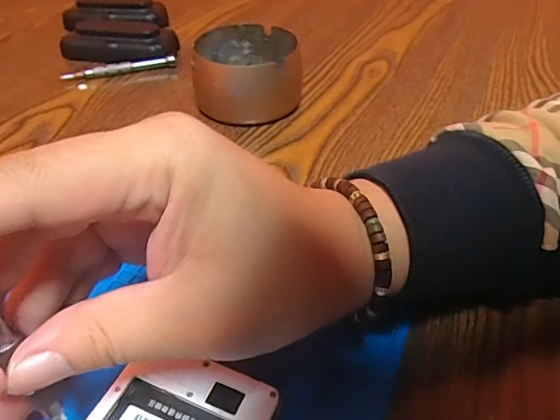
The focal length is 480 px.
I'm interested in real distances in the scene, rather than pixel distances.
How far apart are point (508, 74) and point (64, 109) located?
1.295 ft

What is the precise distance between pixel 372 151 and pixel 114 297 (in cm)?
24.2

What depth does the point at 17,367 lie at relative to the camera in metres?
0.14

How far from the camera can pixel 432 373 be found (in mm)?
219

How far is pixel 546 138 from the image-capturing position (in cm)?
21.7

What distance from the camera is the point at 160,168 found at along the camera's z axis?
136 mm

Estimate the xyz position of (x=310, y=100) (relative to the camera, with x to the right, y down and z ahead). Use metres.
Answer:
(0.026, -0.094, 0.408)

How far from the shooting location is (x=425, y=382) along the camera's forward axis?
21.6cm

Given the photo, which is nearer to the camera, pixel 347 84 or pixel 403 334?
pixel 403 334

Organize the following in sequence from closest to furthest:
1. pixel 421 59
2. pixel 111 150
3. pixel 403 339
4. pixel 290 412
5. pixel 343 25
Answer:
pixel 111 150, pixel 290 412, pixel 403 339, pixel 421 59, pixel 343 25

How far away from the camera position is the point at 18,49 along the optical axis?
1.591ft

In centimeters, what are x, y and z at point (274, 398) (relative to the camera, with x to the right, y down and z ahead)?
(-0.2, 7.9, 20.0)

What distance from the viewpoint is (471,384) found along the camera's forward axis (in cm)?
21.6

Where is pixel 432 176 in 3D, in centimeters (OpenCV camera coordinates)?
(7.1, -1.6, 22.3)

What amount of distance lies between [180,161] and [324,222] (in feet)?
0.18

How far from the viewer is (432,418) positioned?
204 mm

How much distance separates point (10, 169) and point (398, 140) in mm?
291

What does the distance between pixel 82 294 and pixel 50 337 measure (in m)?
0.04

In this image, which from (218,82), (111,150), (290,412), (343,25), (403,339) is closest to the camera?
(111,150)

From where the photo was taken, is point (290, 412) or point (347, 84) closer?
point (290, 412)

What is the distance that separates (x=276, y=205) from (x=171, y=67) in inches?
13.76

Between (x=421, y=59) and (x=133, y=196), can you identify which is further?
(x=421, y=59)

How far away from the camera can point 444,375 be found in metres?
0.22
